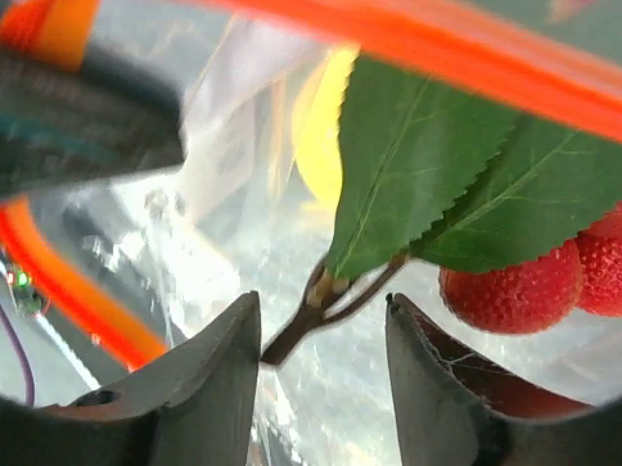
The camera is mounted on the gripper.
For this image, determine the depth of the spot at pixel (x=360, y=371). That's 33 centimetres.
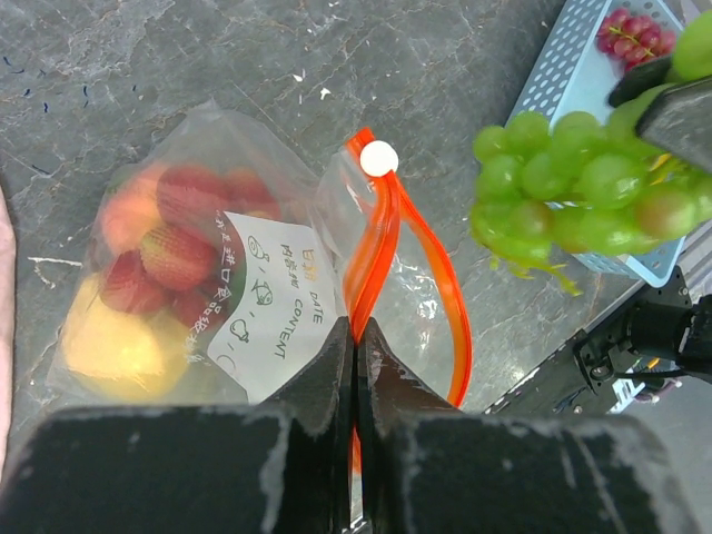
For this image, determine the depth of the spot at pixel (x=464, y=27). That's 42 centimetres.
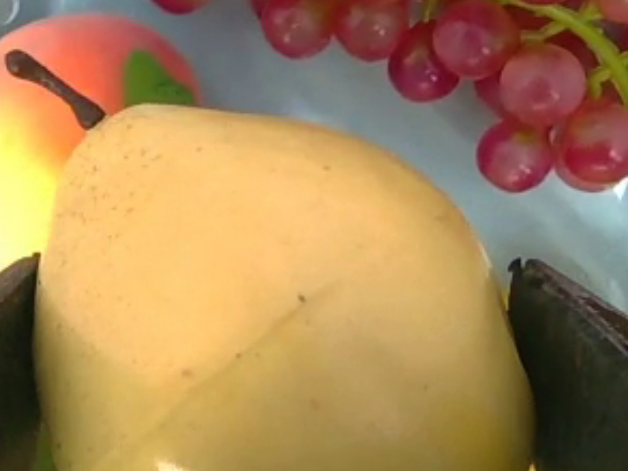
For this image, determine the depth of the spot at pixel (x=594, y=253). That's 22 centimetres.
